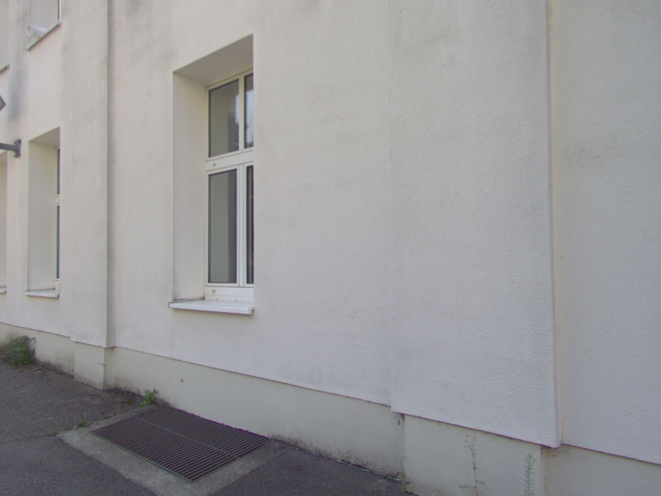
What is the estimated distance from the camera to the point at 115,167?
501 centimetres

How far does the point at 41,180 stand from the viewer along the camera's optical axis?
675 centimetres

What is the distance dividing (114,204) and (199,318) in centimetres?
168

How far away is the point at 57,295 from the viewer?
5.75 metres

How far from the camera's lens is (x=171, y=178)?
14.3 feet

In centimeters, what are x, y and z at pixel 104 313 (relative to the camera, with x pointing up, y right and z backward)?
(-70, -250, -487)

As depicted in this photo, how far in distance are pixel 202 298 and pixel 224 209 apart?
1015 mm

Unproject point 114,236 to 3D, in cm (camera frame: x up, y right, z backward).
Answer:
(12, -245, -499)

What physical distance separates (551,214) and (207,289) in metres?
3.32

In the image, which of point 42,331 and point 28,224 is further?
point 28,224

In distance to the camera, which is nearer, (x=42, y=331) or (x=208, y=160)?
(x=208, y=160)

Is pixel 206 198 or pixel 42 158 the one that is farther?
pixel 42 158

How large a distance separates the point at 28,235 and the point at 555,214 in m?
7.07

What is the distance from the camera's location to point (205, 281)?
4636 millimetres

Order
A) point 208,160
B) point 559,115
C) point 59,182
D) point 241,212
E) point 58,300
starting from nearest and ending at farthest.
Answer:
point 559,115, point 241,212, point 208,160, point 59,182, point 58,300

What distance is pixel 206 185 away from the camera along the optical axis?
4.66 metres

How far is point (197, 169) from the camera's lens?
4.61 m

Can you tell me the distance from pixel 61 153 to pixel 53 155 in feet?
0.52

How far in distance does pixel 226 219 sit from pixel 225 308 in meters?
1.06

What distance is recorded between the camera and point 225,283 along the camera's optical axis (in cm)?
490

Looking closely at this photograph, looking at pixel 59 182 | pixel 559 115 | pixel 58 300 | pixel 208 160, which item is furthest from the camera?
pixel 58 300

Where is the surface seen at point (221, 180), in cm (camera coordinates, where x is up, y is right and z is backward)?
(66, -110, -452)

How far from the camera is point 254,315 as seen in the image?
413 cm
